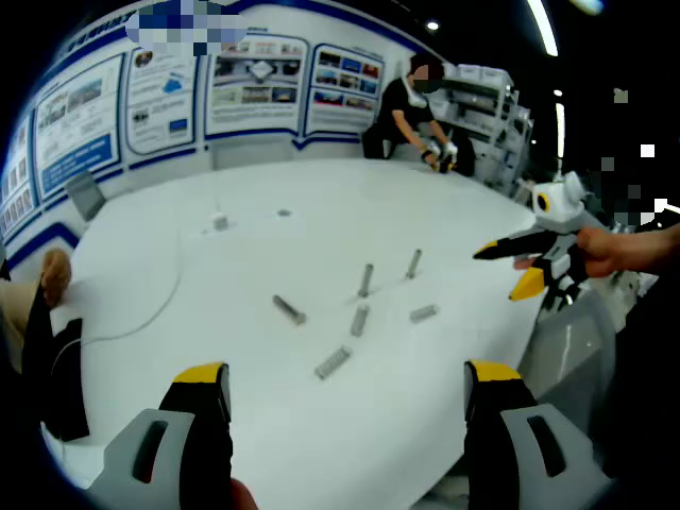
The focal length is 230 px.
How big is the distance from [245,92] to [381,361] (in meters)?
2.218

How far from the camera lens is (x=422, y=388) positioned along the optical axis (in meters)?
0.234

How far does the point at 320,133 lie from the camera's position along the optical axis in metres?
2.162

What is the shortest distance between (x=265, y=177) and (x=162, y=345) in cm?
73.1

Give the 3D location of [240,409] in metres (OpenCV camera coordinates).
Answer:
(-0.112, 0.161, 0.186)

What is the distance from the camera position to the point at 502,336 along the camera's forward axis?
1.007 feet

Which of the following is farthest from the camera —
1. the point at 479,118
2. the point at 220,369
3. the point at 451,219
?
the point at 479,118

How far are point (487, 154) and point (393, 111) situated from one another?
4.165 feet

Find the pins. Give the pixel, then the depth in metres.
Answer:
[367,281], 0.336 metres

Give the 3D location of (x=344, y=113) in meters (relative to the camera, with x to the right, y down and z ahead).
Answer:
(0.008, -1.653, 2.150)

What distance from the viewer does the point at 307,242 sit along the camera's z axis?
46.1 cm

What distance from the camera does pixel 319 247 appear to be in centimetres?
45.3

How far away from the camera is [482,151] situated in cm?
204.6

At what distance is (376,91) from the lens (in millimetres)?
2158

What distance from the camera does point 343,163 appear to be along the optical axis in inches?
45.54

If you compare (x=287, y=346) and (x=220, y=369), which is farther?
(x=287, y=346)

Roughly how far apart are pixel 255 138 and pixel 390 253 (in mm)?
880

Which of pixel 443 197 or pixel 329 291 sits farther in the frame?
pixel 443 197
